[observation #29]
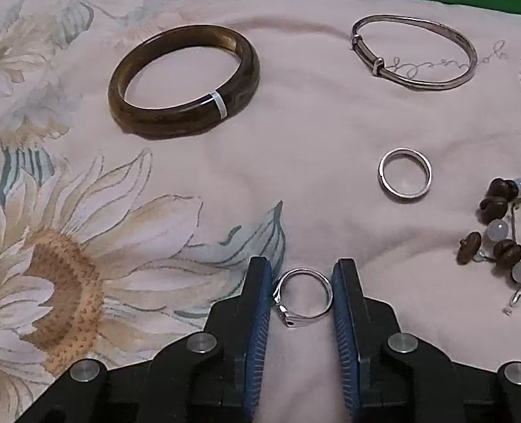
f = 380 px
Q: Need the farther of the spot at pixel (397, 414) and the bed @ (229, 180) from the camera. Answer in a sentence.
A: The bed @ (229, 180) is the farther one.
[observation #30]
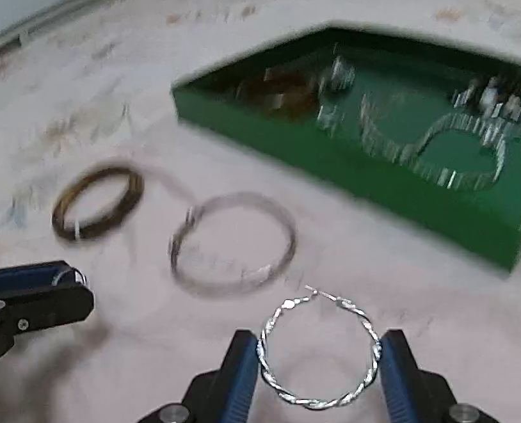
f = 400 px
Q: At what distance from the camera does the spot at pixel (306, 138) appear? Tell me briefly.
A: Depth: 8.9 in.
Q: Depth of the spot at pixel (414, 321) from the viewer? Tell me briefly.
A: Around 6.0 in.
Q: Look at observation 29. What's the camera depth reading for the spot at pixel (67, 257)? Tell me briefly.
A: About 4.9 in from the camera.
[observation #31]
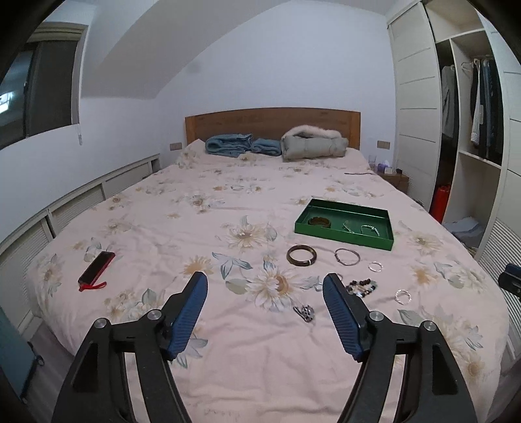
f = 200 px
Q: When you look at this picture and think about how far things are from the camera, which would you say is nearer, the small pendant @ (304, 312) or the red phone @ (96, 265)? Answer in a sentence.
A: The small pendant is in front.
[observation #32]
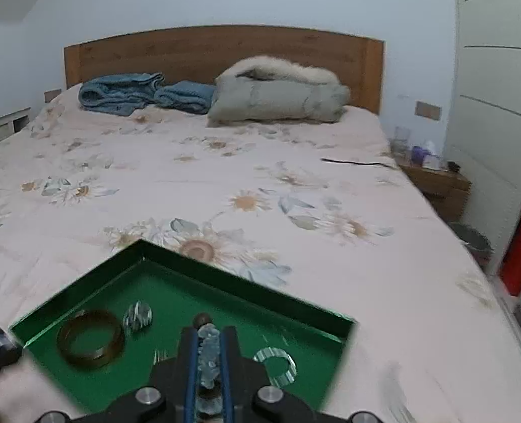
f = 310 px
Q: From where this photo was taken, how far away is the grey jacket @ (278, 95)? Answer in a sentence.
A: The depth is 44.8 in.
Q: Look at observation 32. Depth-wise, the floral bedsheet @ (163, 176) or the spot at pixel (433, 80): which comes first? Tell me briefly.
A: The floral bedsheet @ (163, 176), I think.
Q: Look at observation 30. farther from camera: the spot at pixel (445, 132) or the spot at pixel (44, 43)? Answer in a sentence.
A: The spot at pixel (44, 43) is further away.
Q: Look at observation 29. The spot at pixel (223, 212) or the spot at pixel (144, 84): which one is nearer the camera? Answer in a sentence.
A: The closer one is the spot at pixel (223, 212).
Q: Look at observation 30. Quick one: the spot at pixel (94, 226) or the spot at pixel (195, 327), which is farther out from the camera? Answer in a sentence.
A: The spot at pixel (94, 226) is further away.
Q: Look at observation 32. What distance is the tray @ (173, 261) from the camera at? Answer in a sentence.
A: I'd estimate 15.3 in.
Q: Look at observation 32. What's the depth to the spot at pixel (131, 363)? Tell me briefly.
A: Looks like 10.1 in.
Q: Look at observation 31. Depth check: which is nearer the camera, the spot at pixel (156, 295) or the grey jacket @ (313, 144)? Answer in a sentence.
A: Pretty sure it's the spot at pixel (156, 295).
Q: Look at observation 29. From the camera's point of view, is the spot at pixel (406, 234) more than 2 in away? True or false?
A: true
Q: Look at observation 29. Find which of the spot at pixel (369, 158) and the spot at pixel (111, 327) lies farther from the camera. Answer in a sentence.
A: It would be the spot at pixel (369, 158).
